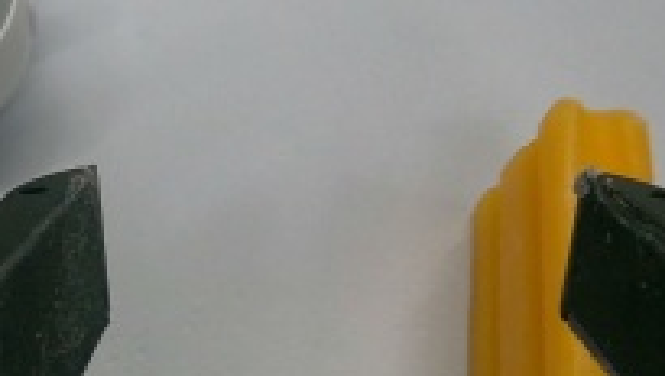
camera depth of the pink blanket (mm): Pink blanket not visible.
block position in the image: [536, 332]
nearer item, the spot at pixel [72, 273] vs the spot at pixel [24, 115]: spot at pixel [72, 273]
